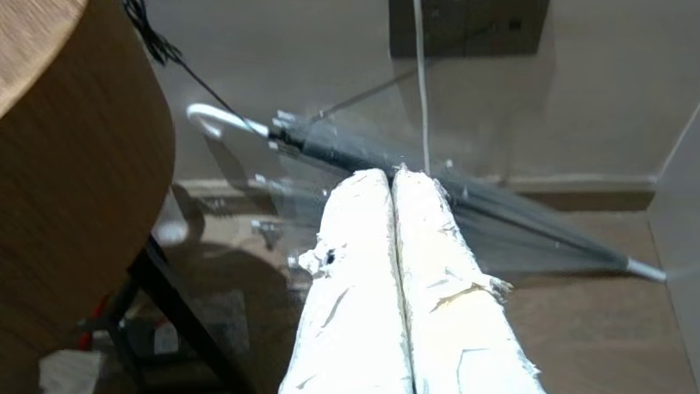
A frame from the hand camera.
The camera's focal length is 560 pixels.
Between the point at [291, 197] and the point at [659, 79], the more distant from the lens is the point at [291, 197].
The point at [431, 151] is at a depth of 81.7 cm.
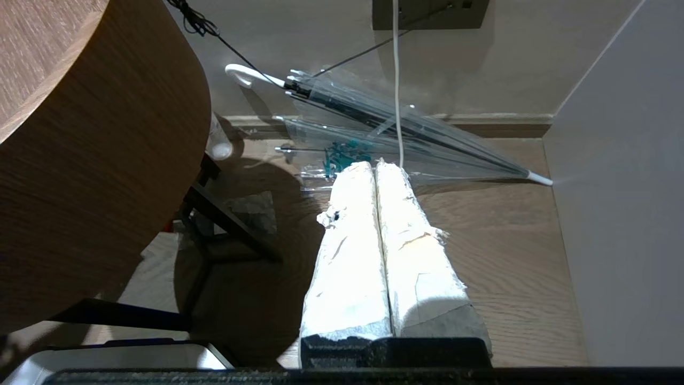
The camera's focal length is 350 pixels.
Between the point at [130, 186] and the point at [517, 235], the more distant from the lens is the point at [517, 235].
The point at [492, 181] is at a depth of 76.6 cm.
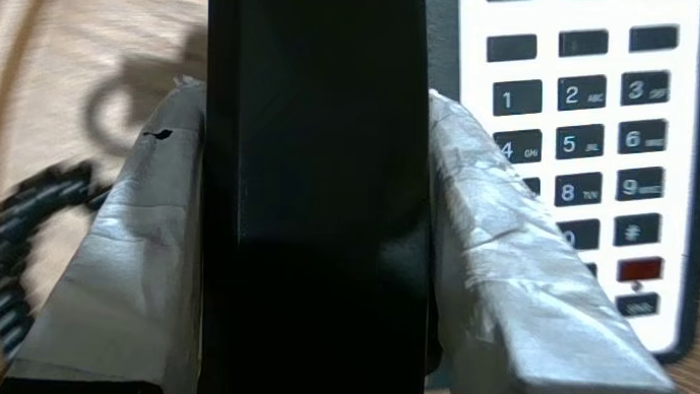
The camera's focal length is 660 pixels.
Between the point at [322, 44] and the point at [38, 103], the more distant from the lens is the point at [38, 103].
The point at [398, 13] is at a depth of 10.0 cm.
